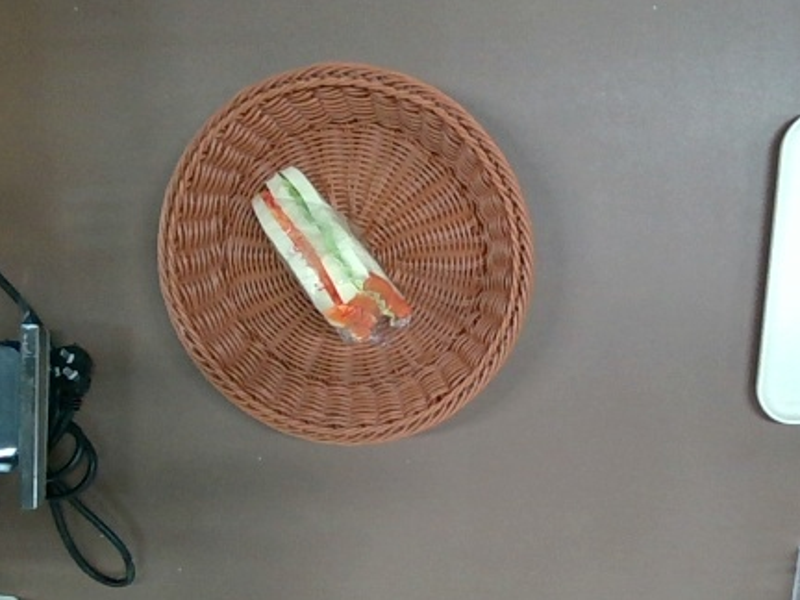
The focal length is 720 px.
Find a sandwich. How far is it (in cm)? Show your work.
Pixel: (332, 256)
Edges: (299, 280), (357, 237)
Span in pixels = sqrt((357 - 299)^2 + (280 - 237)^2) = 72 px
Real span ≈ 5.1 cm
Distance from the camera = focal length * real span / span in pixels = 720 * 5.1 / 72 = 51.0 cm
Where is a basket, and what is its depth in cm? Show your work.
Pixel: (460, 345)
Edges: (345, 63), (345, 443)
Span in pixels = 443 - 63 = 380 px
Real span ≈ 29.3 cm
Distance from the camera = focal length * real span / span in pixels = 720 * 29.3 / 380 = 55.5 cm
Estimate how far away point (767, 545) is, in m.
0.666
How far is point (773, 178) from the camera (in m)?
0.596
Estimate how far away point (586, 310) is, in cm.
62.1
